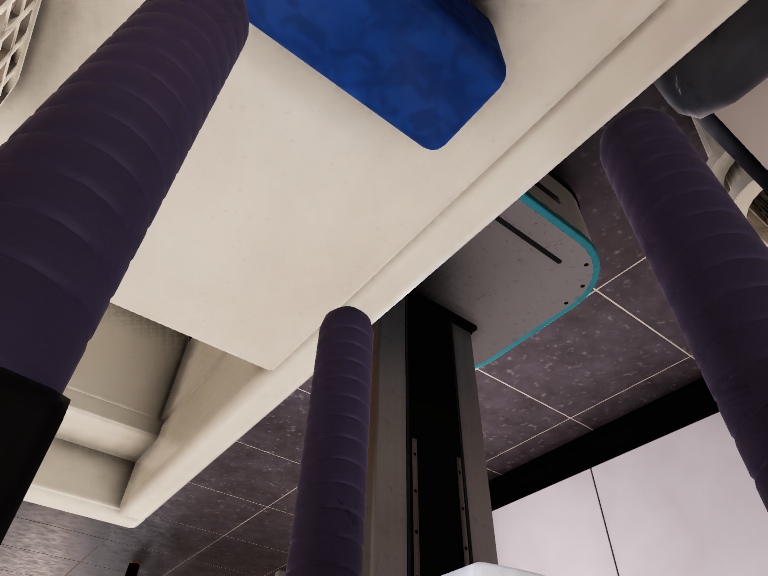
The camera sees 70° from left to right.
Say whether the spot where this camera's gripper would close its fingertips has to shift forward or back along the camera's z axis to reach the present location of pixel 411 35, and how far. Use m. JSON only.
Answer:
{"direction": "forward", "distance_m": 0.070}

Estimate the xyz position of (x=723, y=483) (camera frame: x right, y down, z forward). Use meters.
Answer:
(0.926, 0.533, 1.486)

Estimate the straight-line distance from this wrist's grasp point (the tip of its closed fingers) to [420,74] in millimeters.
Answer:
99

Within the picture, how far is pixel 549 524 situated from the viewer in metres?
1.87

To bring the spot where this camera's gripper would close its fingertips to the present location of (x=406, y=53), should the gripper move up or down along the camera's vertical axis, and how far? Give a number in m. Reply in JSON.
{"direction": "up", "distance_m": 0.062}

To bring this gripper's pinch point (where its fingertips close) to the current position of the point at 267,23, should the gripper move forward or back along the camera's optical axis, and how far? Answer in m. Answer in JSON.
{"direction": "forward", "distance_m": 0.069}

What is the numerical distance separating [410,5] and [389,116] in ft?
0.15

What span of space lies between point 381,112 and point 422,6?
1.76 inches

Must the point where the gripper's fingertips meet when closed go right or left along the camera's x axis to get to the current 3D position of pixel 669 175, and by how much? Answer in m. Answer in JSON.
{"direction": "right", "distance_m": 0.049}

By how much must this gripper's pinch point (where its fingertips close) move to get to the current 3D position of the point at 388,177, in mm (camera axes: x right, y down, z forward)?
(-1, -37, 186)

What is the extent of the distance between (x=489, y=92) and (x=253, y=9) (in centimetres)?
9.7

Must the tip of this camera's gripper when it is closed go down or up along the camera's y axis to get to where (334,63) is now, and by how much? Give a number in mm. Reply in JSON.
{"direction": "up", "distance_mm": 60}

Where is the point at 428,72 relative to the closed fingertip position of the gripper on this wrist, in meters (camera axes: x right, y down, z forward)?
(0.014, -0.057, 0.080)

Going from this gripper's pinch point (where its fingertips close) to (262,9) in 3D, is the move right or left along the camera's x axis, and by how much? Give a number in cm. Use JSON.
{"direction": "left", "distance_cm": 4.9}

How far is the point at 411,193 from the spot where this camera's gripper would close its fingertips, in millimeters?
196

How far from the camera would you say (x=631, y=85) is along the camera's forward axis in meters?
0.28

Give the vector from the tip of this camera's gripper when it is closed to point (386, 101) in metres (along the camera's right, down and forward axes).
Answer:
(-0.003, -0.049, 0.089)

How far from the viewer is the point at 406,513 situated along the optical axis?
78.6 cm

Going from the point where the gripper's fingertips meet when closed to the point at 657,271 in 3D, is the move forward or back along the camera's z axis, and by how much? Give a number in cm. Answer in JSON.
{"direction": "back", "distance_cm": 4.2}

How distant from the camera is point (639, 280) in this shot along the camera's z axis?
4.703 ft
